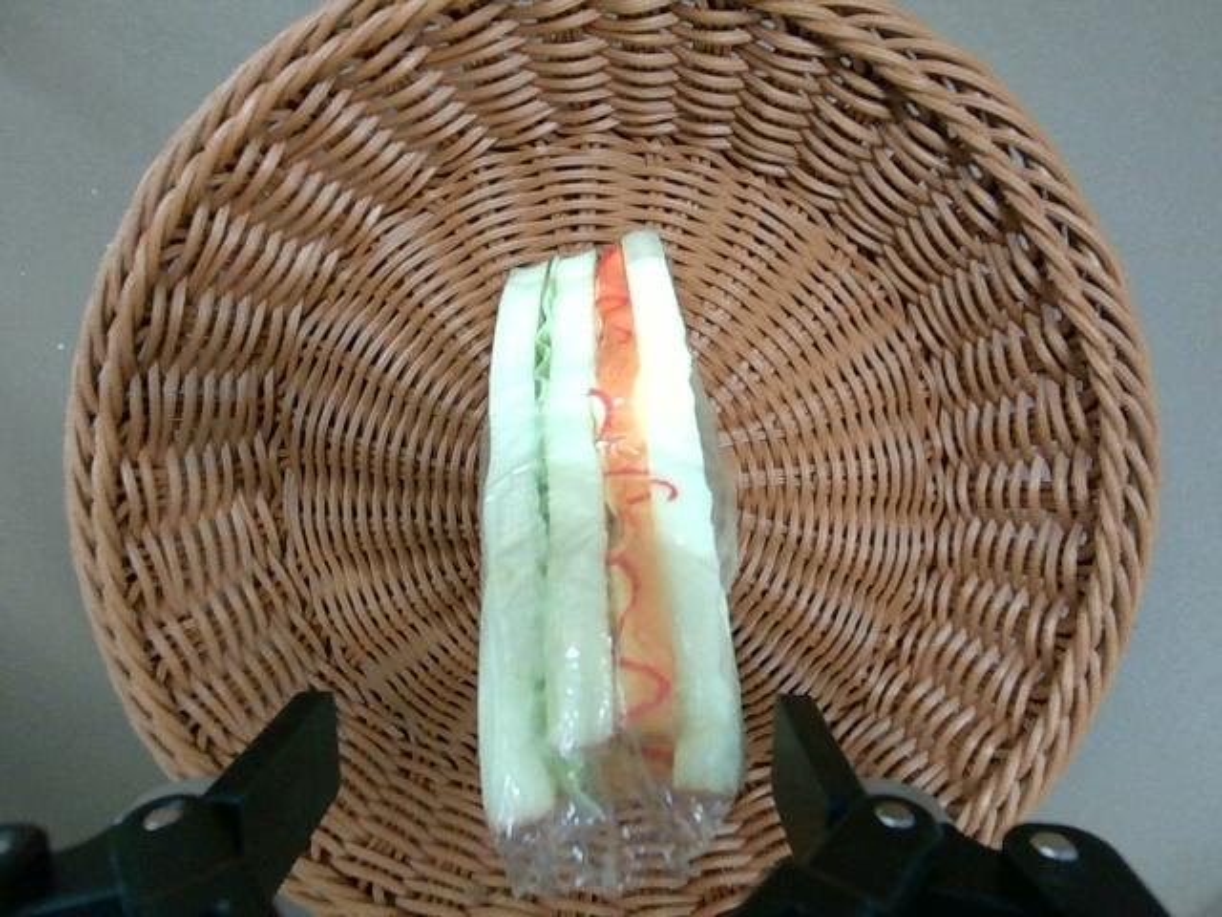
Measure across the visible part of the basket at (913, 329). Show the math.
Real size ≈ 29.0 cm
Edge pixels: (67, 457), (1154, 457)
Size in pixels = 1154 - 67 = 1087 px
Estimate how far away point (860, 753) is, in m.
0.238
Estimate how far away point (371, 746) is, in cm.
24.5
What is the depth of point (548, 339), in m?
0.183
